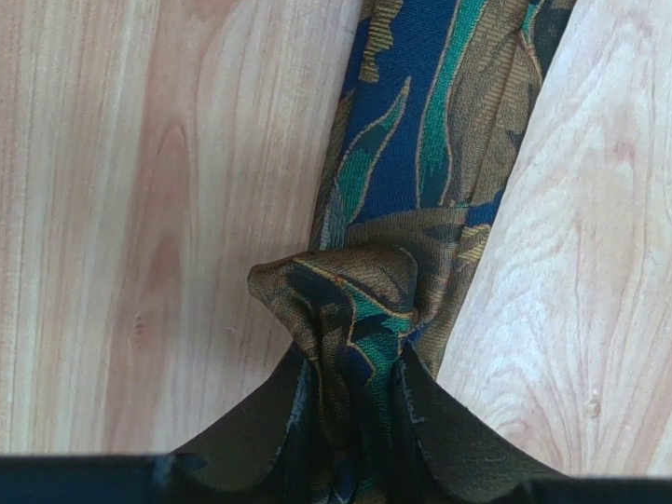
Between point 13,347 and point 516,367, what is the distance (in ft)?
0.428

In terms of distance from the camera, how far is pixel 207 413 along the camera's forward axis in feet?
0.526

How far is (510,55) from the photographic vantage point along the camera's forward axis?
135 mm

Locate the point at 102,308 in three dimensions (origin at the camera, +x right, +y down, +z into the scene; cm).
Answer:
(-5.9, 1.4, 15.4)

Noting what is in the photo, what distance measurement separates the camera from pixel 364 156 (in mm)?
138

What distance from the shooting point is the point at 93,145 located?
5.74 inches

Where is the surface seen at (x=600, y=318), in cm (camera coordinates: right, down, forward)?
(6.9, 1.7, 15.4)

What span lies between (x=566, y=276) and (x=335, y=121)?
0.070 m

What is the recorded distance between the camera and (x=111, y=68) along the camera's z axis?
0.466ft

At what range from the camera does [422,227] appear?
141 mm

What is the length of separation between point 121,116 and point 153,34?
0.067 ft

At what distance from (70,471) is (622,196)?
0.474 feet

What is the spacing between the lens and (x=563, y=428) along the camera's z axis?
0.527 feet

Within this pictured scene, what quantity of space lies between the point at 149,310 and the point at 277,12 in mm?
78

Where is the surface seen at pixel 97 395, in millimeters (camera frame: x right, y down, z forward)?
(-62, 38, 159)

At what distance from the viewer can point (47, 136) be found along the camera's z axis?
0.145 m

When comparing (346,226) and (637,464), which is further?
(637,464)

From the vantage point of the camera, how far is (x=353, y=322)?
0.394 ft

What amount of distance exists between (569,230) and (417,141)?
4.6 centimetres

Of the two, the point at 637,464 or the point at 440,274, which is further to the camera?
the point at 637,464
